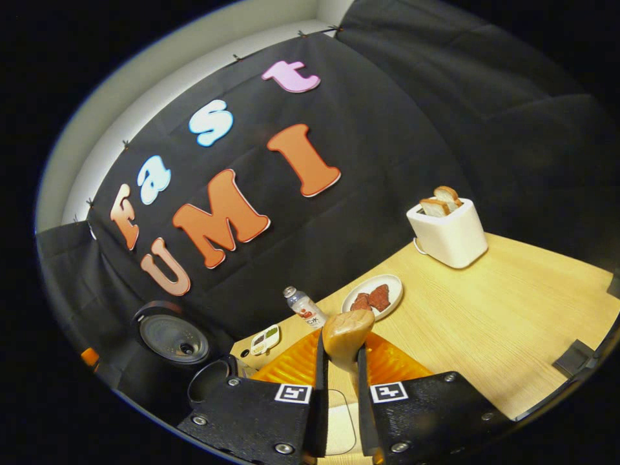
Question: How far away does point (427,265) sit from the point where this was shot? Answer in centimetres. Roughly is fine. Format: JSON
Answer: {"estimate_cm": 55}

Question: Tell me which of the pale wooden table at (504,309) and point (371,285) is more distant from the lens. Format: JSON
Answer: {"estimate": "point (371,285)"}

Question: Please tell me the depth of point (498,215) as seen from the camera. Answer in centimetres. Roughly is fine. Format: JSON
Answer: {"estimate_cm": 59}

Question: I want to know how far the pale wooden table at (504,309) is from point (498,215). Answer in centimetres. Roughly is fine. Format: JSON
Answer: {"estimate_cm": 61}

